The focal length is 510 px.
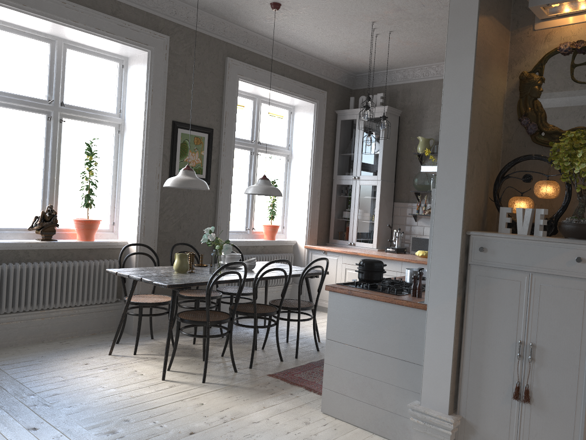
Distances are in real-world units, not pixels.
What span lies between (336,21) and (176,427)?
13.5 ft

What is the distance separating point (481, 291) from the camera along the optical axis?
269 centimetres

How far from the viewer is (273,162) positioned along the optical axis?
11.9 metres

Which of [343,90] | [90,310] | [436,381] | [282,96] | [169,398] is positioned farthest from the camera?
[343,90]

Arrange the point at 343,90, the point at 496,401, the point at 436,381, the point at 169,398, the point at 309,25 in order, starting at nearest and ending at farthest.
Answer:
the point at 496,401 → the point at 436,381 → the point at 169,398 → the point at 309,25 → the point at 343,90

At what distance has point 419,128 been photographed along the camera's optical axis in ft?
22.2

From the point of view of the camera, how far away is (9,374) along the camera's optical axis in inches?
146

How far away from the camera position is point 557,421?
2.44 meters

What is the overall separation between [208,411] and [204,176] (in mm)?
2873

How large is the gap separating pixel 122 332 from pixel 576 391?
375cm

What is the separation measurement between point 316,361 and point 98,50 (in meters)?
3.62

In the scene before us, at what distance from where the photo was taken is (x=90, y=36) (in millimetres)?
4556

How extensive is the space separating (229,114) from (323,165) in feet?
5.90

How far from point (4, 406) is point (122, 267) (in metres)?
1.65

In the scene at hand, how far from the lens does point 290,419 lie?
10.6 feet

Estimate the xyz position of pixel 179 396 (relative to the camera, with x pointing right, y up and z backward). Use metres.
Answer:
(-0.93, -1.22, -3.51)

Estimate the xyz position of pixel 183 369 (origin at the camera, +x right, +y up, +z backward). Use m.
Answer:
(-1.06, -1.20, -4.07)

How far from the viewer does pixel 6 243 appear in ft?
13.9

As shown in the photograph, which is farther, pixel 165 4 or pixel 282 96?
pixel 282 96

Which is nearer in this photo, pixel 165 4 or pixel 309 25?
pixel 165 4

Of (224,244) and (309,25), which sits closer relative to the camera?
(224,244)

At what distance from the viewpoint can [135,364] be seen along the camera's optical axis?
4.10 metres

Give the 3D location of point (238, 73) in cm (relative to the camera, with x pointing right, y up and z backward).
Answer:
(-87, 167, -578)
